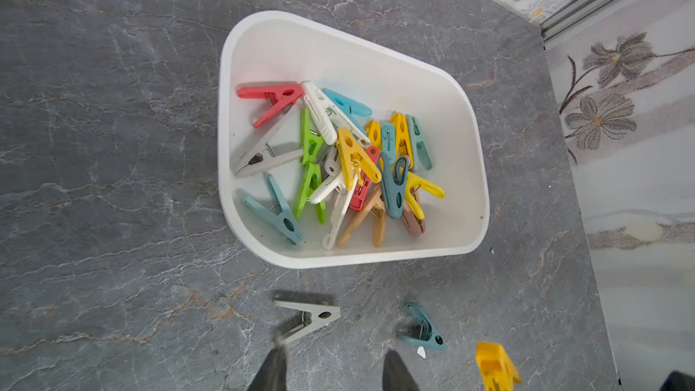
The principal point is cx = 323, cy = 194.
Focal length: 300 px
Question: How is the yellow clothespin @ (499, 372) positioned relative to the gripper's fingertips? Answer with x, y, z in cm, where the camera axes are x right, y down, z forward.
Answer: [8.4, 3.3, 5.2]

